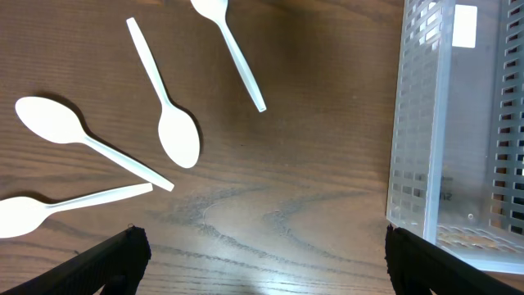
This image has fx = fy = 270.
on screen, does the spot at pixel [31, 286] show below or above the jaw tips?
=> Below.
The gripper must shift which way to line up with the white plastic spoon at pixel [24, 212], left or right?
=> Left.
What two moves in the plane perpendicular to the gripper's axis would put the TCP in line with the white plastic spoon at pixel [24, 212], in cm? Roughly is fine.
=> 25 cm to the left, 11 cm down.
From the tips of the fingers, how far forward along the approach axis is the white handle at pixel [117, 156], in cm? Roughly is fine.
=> ~17 cm.
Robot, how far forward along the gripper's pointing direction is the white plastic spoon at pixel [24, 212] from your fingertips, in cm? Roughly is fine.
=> ~14 cm.
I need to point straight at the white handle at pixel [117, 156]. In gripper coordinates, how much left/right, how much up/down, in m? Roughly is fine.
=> 0.15 m to the left, 0.06 m down.
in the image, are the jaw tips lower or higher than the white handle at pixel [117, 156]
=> Lower.
